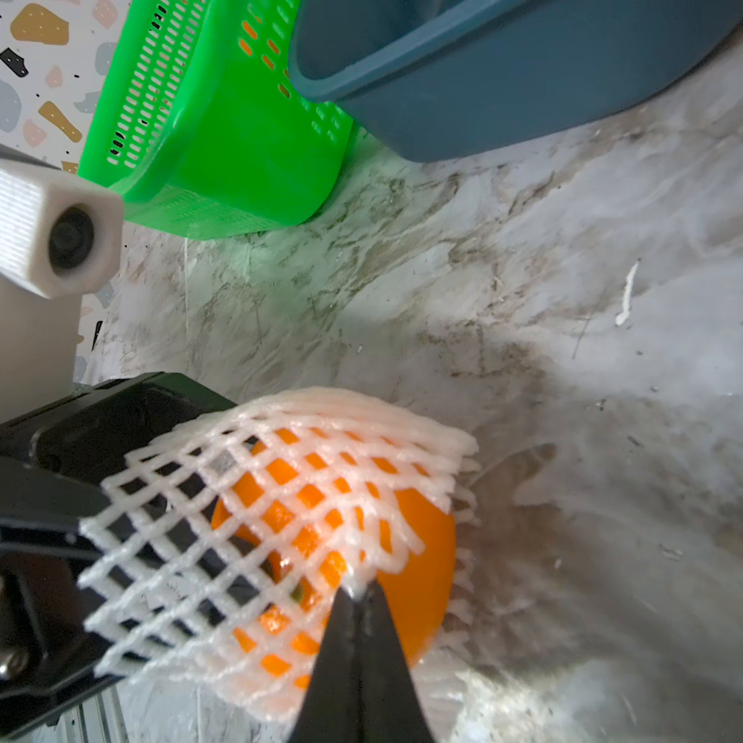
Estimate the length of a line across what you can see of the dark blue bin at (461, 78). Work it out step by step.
True size ≈ 12.9 cm
Edge pixels: (291, 80), (674, 80)
Apparent size = 674 - 291 = 383 px
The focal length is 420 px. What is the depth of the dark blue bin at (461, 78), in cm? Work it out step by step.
Depth = focal length · true size / apparent size = 420 · 12.9 / 383 = 14.1 cm
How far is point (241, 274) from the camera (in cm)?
30.9
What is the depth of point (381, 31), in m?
0.201
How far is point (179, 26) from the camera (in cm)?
36.0
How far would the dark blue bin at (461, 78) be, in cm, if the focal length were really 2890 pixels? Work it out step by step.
Depth = focal length · true size / apparent size = 2890 · 12.9 / 383 = 97.3 cm
